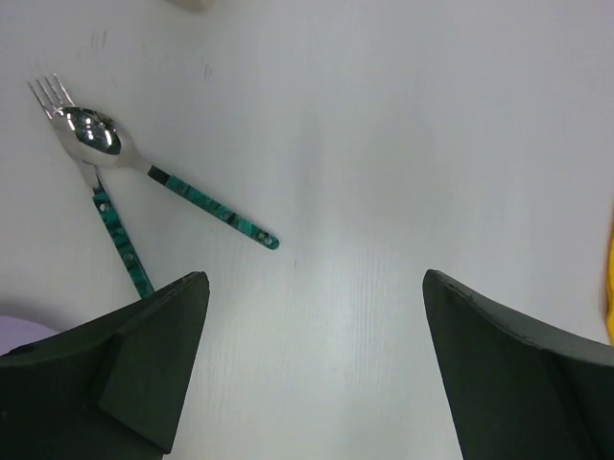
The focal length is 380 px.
Query: Tell me the distance from the viewpoint to the fork at (118, 233). Spell it out.
Result: three hundred twenty-six millimetres
Query: Tell me the distance from the viewpoint to the spot at pixel (517, 446). Spell it out.
Result: eighty millimetres
Query: Tell me the distance from the viewpoint to the spoon at (206, 203). Spell it out.
Result: three hundred forty-four millimetres
Query: Tell me the distance from the viewpoint to the spot at pixel (239, 18). Spell it out.
Result: three hundred fifty-one millimetres
Query: Tell me the distance from the viewpoint to the spot at pixel (550, 130). Spell it out.
Result: four hundred forty-three millimetres
